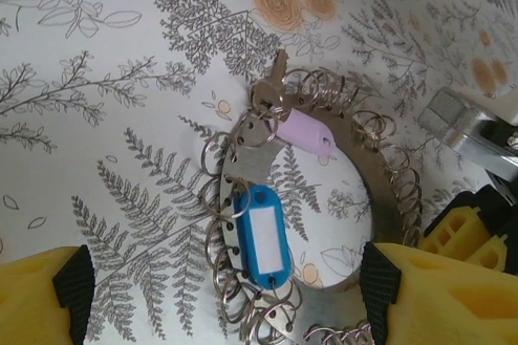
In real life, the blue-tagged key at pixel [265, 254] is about 4.9 cm long.
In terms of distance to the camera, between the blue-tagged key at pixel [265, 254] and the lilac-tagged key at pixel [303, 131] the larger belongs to the lilac-tagged key.
